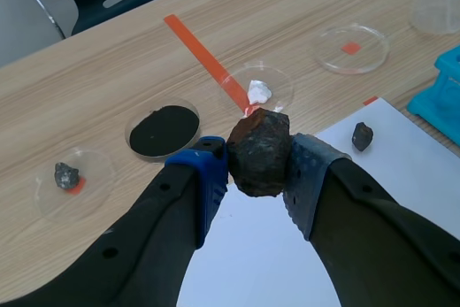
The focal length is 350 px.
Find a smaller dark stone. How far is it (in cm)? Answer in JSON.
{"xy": [364, 133], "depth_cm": 34.4}
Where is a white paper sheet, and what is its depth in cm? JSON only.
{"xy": [257, 287], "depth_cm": 29.0}
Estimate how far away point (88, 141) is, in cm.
41.5
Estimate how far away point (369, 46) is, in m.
0.44
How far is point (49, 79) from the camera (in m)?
0.50
